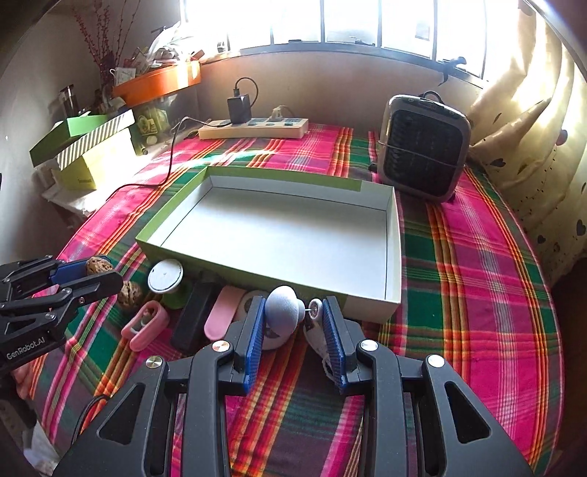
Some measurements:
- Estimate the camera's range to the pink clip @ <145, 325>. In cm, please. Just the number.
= 15.1
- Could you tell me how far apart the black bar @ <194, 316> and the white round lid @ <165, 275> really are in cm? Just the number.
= 4.5
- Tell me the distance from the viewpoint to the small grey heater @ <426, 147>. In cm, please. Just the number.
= 21.9
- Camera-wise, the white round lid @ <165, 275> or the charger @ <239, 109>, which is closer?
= white round lid
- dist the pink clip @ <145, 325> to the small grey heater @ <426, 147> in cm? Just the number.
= 34.5
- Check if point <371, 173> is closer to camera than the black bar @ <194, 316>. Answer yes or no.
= No.
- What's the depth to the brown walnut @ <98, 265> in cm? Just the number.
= 12.5
